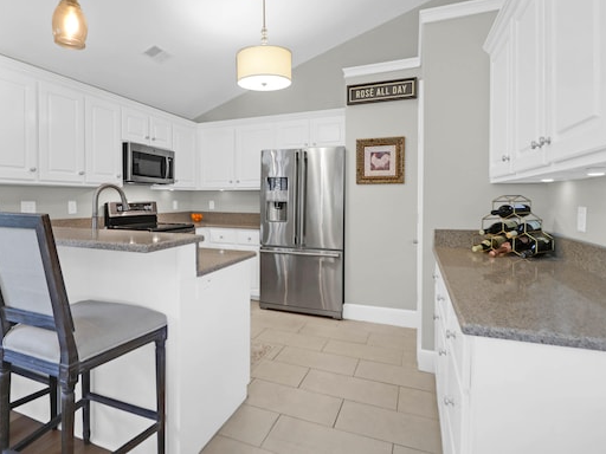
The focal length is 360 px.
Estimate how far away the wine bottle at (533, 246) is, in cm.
193.9
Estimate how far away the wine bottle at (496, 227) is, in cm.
215.4
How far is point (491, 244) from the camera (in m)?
2.116
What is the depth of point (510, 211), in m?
2.145
